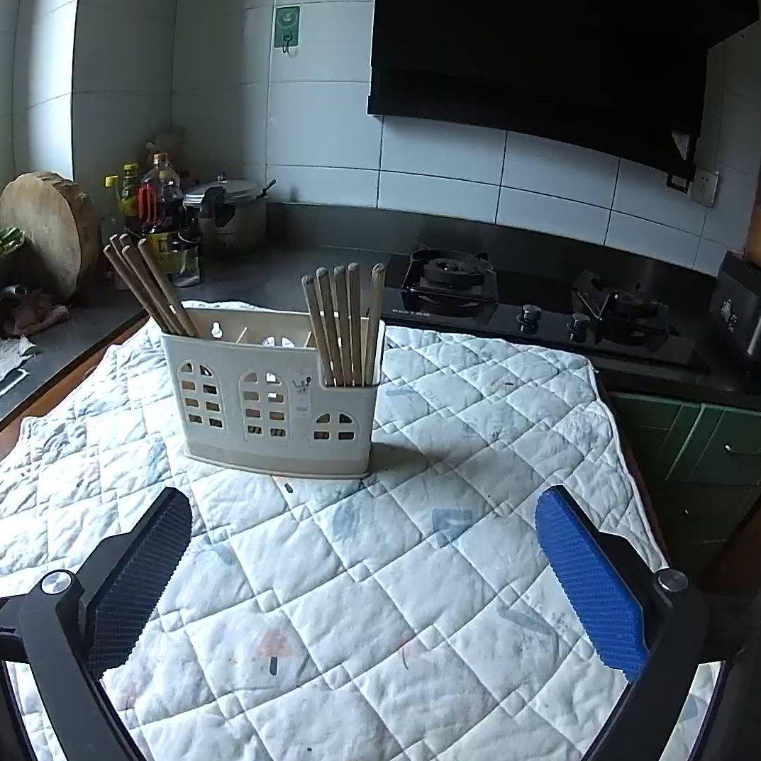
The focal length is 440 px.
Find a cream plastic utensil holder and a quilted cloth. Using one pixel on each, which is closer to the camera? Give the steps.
Cream plastic utensil holder: at (257, 407), depth: about 37.4 cm
Quilted cloth: at (379, 641), depth: about 27.0 cm
Comparison: 27.0 < 37.4
Closer to the camera: quilted cloth
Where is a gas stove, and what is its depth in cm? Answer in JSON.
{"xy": [454, 292], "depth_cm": 89.4}
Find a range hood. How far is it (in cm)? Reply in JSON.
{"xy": [608, 52], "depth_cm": 72.5}
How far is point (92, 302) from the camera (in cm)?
80.5
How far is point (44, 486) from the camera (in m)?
0.356
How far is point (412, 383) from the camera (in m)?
0.571
